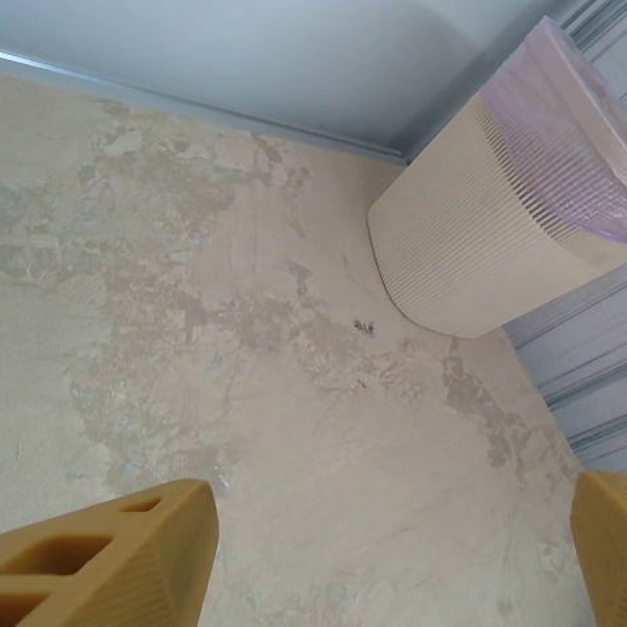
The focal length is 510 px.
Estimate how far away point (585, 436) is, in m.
0.813
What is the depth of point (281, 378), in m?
0.442
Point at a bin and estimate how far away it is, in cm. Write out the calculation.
Pixel: (476, 243)
Edges: (457, 114), (561, 294)
Apparent span = √((561 − 457)² + (294 − 114)²) = 208 px
Actual span ≈ 23.3 cm
Distance from the camera = focal length × actual span / apparent span = 510 × 23.3 / 208 = 57.1 cm
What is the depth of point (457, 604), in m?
0.448
